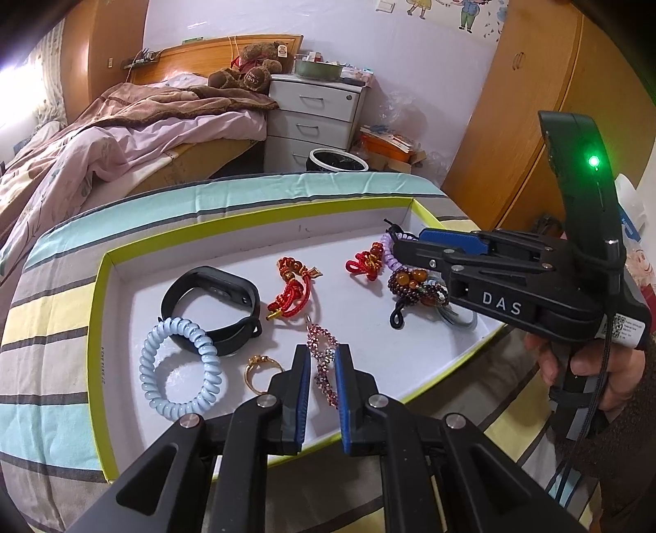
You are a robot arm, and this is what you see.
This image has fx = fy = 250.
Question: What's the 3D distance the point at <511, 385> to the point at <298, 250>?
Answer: 21.0 centimeters

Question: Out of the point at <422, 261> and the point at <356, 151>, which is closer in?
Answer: the point at <422, 261>

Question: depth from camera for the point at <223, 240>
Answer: 17.3 centimeters

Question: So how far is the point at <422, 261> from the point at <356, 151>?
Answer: 117.8 centimeters

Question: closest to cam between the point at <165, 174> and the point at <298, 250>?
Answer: the point at <298, 250>

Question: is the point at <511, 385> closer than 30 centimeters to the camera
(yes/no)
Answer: yes

